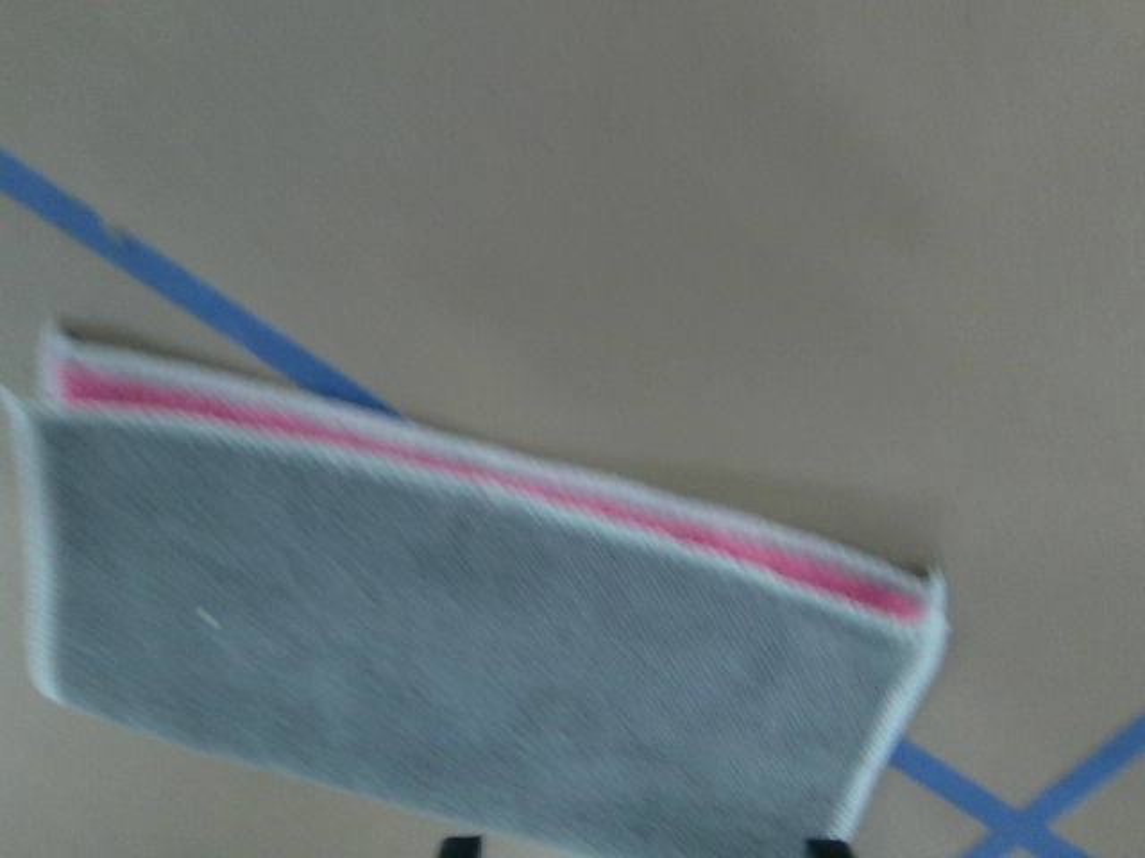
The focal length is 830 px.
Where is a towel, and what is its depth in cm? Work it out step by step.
Location: (466, 644)
Opposite edges: (24, 510), (894, 748)
Apparent span = sqrt((894 - 24)^2 + (748 - 510)^2) = 902 px
Actual span: about 25.5 cm
Depth = focal length * actual span / apparent span = 830 * 25.5 / 902 = 23.5 cm
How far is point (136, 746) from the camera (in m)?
0.274
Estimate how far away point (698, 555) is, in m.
0.211
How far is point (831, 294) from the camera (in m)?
0.186
